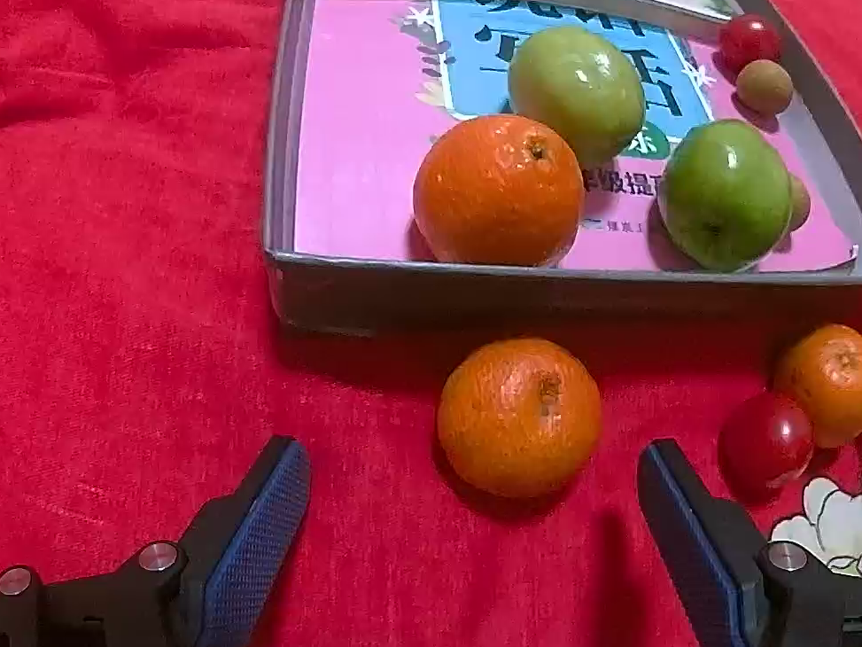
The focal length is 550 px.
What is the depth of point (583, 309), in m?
0.138
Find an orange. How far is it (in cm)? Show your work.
Position in the image: (497, 191)
Edges: (414, 186), (583, 192)
Apparent size = sqrt((583 - 414)**2 + (192 - 186)**2) = 169 px
Actual size ~ 3.9 cm
Distance from the camera = focal length * actual size / apparent size = 550 * 3.9 / 169 = 12.7 cm
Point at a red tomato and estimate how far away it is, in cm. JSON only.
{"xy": [767, 440], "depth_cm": 13.9}
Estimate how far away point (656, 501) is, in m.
0.103
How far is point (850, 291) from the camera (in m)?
0.151
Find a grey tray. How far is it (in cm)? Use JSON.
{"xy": [354, 296], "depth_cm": 11.6}
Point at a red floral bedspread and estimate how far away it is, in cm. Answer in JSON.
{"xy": [34, 348], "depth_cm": 10.6}
